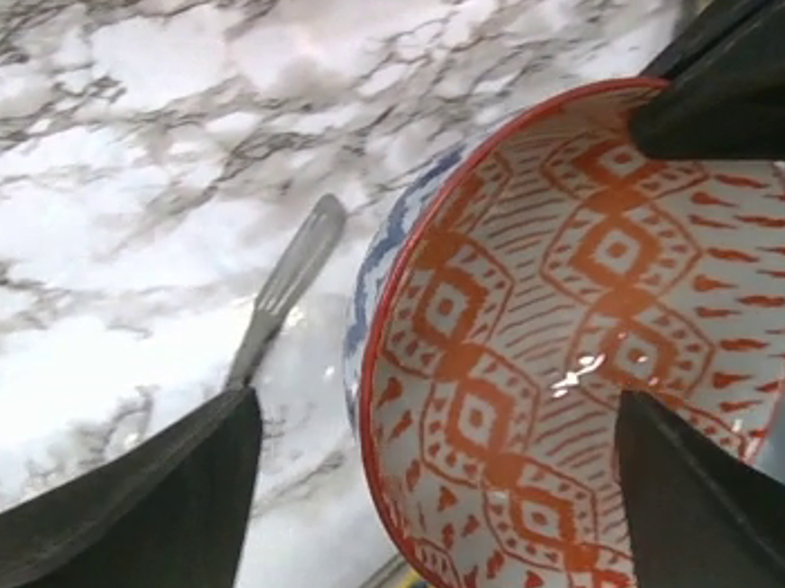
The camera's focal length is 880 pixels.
The red patterned bowl at <575, 270> lies roughly four inches from the fingertips.
